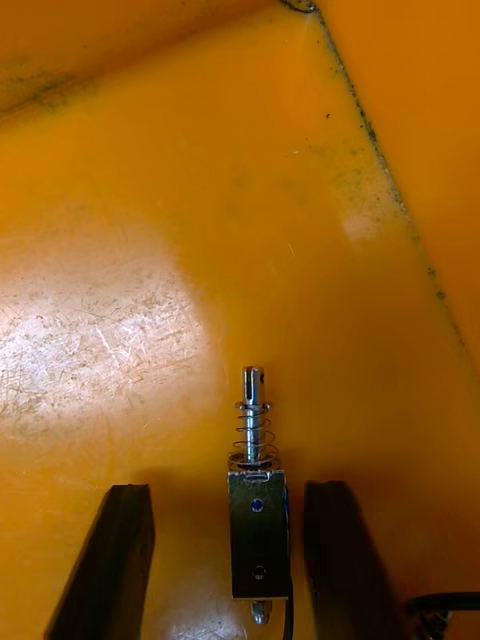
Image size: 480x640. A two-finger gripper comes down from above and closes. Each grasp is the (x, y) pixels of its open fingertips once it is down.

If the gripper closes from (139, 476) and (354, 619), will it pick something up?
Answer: Yes

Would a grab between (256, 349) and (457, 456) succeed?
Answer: No

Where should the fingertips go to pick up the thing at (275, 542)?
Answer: [[187, 472], [326, 469]]

